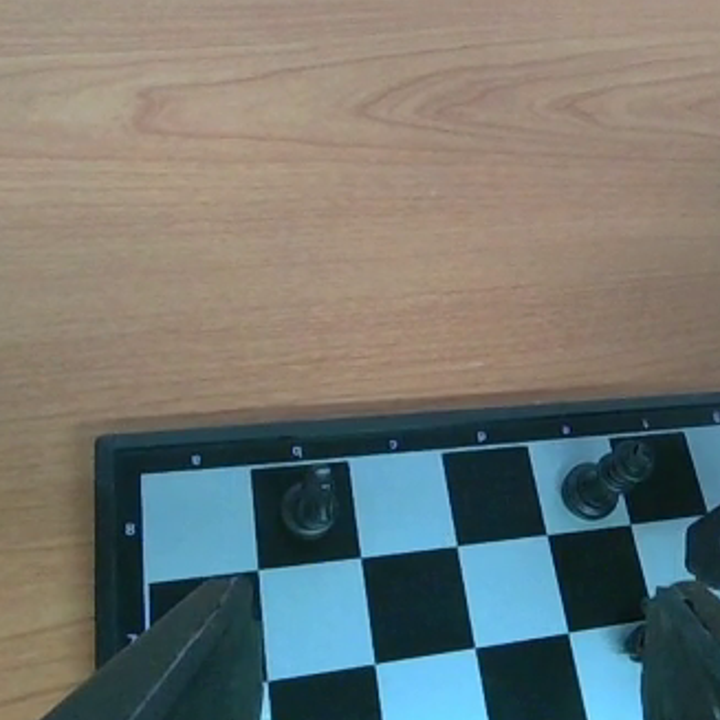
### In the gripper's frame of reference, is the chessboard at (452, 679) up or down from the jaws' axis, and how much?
0.134 metres down

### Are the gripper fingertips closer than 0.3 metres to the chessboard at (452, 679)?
yes

